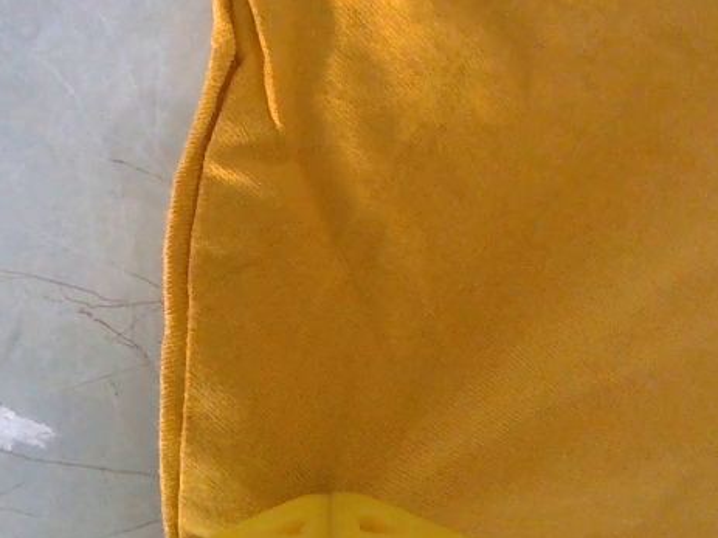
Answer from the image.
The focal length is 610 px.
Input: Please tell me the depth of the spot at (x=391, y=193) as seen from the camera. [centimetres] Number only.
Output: 10.2
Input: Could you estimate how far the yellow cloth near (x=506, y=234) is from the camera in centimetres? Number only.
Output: 10.8
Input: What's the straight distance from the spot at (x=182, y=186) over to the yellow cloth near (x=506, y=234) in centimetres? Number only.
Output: 5.5
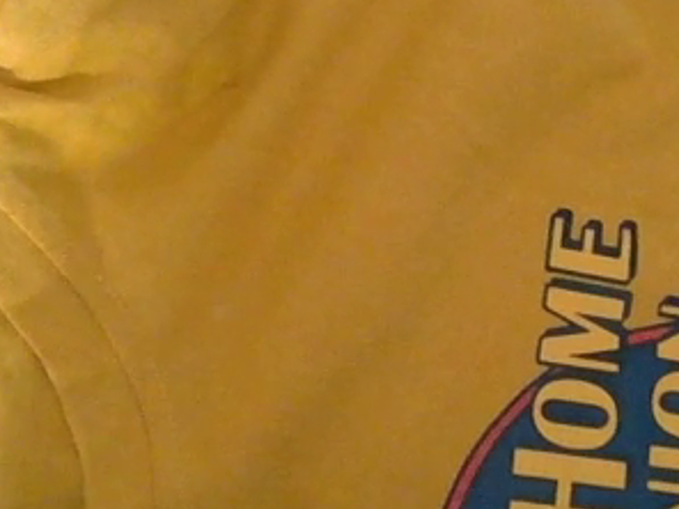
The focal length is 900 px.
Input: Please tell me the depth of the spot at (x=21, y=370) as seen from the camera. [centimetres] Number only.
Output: 21.2
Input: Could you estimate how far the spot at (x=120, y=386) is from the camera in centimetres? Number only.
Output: 21.4
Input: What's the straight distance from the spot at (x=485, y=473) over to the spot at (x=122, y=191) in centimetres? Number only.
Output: 11.5
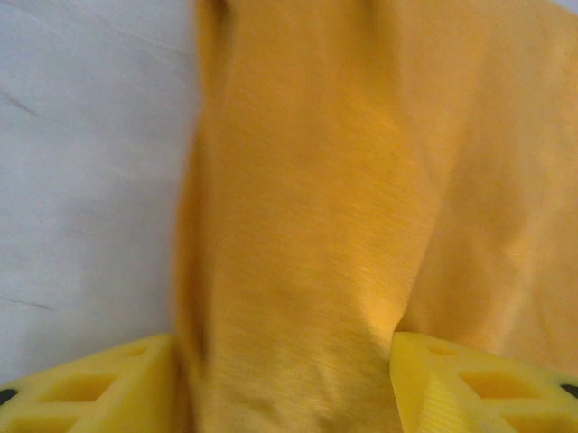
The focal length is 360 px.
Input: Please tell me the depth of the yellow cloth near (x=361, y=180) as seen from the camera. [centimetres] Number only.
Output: 10.0
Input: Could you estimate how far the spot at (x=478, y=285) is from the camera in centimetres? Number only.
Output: 12.1
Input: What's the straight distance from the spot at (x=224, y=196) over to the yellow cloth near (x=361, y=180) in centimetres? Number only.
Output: 3.9
